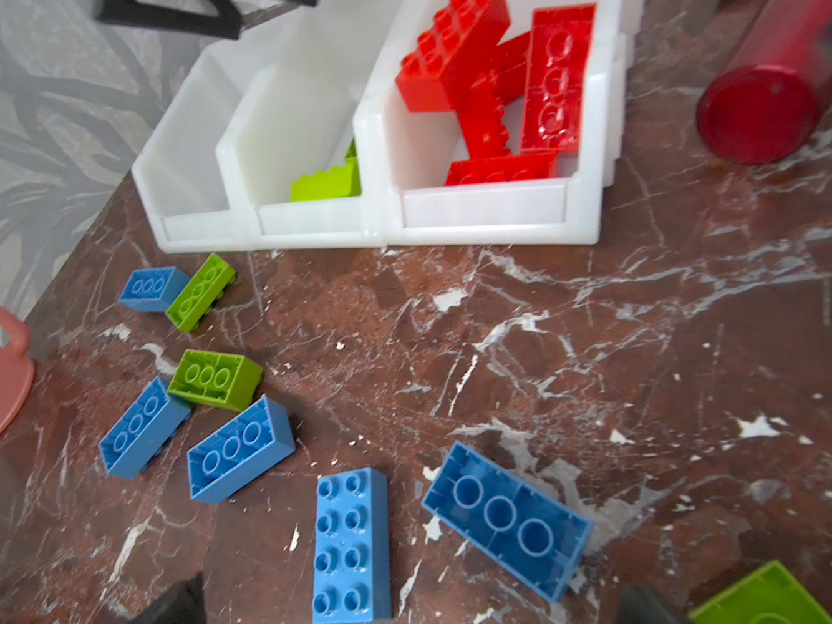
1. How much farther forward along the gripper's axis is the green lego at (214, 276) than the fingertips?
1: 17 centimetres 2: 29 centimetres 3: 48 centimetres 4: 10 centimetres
2
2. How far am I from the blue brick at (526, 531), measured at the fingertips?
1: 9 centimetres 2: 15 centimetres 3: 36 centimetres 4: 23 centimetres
1
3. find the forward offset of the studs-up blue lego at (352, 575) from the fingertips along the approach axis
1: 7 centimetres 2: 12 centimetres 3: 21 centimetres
1
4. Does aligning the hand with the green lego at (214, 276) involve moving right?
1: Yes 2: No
2
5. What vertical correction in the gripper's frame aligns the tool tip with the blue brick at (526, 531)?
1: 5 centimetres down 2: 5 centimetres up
1
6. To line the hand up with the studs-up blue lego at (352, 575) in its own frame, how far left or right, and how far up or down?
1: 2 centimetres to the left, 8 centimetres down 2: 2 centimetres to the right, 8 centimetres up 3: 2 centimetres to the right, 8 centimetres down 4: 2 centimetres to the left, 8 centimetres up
1
